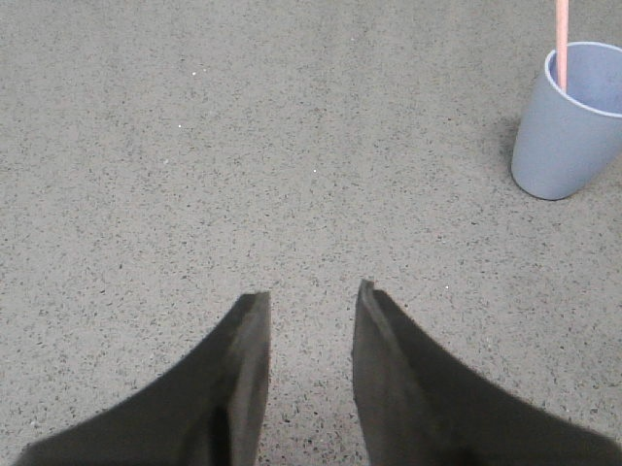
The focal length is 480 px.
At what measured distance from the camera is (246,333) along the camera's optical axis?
0.310 feet

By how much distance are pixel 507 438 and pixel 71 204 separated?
39.5 centimetres

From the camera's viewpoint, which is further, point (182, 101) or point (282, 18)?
point (282, 18)

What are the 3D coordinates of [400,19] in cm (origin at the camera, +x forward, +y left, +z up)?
(54.1, -10.0, 21.6)

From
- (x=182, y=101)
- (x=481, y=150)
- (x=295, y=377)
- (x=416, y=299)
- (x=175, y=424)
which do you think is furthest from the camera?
(x=182, y=101)

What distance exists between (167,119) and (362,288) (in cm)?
36.9

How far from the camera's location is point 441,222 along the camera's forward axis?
0.379 metres

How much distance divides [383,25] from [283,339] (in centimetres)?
37.6

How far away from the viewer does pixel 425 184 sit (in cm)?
40.2

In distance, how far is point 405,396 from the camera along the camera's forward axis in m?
0.080

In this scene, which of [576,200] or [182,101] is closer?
[576,200]

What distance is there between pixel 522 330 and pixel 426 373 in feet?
0.936

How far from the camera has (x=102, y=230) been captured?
37.3cm

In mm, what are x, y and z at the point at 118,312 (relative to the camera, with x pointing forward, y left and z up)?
(333, 135, -70)

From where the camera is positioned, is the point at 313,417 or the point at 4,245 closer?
the point at 313,417

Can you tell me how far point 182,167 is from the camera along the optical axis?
41.1cm

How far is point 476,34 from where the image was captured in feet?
1.727

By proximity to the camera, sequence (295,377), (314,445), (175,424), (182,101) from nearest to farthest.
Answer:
(175,424)
(314,445)
(295,377)
(182,101)

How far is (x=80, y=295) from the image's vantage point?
13.41 inches

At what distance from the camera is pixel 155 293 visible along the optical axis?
342mm

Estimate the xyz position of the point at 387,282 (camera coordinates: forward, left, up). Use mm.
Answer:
(348, -55, -52)

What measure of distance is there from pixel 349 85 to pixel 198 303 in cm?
26.2

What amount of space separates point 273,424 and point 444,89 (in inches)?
13.57
